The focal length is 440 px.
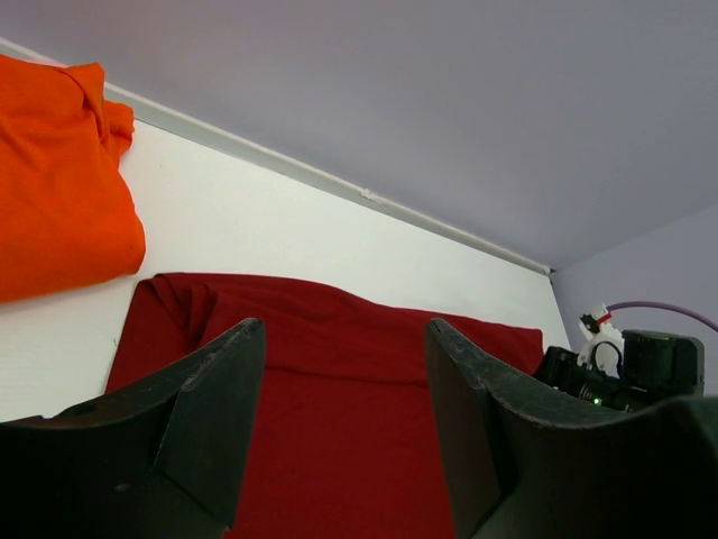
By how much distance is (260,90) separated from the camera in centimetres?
49.9

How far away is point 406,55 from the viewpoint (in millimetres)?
473

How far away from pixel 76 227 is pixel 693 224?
0.96 meters

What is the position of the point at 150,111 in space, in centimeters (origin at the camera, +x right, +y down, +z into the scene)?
(-23.6, -18.3, 48.6)

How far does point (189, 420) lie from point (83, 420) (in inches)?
0.86

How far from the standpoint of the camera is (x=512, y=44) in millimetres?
469

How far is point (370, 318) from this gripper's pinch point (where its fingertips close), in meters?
0.38

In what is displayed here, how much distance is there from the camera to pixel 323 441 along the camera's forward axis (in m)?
0.43

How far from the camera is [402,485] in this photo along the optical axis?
47.2 cm

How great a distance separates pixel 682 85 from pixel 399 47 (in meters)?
0.37

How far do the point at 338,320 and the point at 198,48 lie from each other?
320mm

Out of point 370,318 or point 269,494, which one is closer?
point 269,494

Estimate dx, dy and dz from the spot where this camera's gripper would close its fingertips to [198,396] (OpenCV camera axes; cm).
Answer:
(-2.7, 0.8, -6.2)

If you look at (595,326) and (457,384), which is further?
(595,326)

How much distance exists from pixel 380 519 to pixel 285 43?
1.619 ft

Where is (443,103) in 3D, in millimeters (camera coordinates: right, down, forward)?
(100, -212, 539)

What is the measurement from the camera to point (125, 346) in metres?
0.36

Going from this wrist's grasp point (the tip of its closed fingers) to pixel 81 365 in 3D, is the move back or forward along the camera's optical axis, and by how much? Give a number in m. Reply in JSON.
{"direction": "forward", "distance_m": 0.184}

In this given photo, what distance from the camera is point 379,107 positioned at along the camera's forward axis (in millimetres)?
536

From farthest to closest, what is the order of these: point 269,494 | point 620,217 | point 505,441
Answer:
point 620,217 > point 269,494 > point 505,441

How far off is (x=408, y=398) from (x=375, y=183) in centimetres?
32.2

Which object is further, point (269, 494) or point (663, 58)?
point (663, 58)

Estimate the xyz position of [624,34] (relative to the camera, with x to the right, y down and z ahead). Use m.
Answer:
(0.283, -0.261, 0.469)

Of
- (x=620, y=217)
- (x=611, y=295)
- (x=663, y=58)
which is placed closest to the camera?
(x=663, y=58)

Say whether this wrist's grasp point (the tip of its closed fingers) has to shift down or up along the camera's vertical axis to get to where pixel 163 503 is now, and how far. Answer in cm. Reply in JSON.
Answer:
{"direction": "down", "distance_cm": 2.2}

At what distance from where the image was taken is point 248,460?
38.1 cm

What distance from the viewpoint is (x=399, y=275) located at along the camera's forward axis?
626 mm
